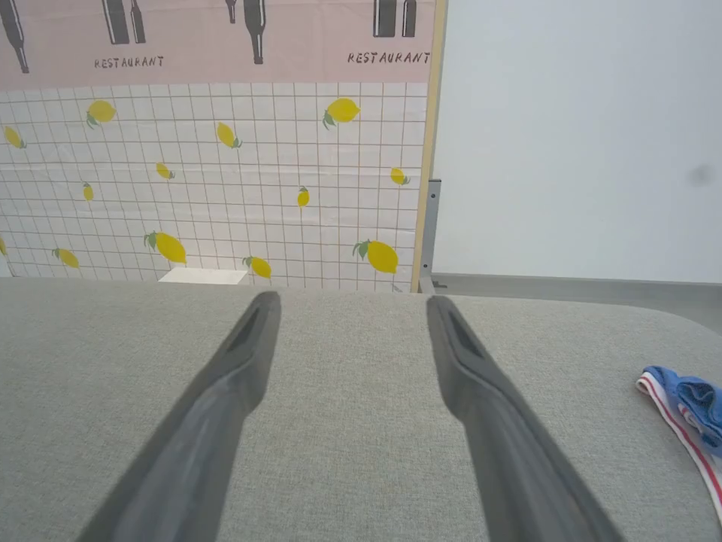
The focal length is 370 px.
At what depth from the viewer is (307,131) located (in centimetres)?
78.1

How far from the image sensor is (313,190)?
0.834 m

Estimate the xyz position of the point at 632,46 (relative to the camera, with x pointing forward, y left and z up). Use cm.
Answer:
(81.9, -59.6, 49.4)

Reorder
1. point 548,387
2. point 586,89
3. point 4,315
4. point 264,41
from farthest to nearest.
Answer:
point 586,89, point 264,41, point 4,315, point 548,387

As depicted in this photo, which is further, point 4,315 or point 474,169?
point 474,169

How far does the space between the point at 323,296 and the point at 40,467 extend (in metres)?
0.288

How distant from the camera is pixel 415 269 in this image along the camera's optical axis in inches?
35.33

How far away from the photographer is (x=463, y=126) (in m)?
0.914

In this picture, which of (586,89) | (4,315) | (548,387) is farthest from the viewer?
(586,89)

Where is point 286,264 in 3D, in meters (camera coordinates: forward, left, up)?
(0.922, 0.188, 0.015)

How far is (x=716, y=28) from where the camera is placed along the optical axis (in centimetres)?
79.0

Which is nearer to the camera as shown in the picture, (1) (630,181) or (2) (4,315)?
(2) (4,315)

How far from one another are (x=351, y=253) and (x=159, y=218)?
1.602 feet

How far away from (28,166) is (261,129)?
627 millimetres

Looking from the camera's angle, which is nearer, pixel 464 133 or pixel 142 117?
pixel 142 117

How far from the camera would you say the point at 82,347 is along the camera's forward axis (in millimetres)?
331

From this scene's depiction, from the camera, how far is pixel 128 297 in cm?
42.3

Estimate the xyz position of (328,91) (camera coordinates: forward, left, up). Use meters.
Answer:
(0.744, 0.067, 0.364)

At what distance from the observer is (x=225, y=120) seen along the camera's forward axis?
780mm

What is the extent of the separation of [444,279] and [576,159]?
1.457 feet

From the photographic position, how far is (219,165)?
826mm

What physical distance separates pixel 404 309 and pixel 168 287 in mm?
295

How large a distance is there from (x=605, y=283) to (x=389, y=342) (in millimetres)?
989
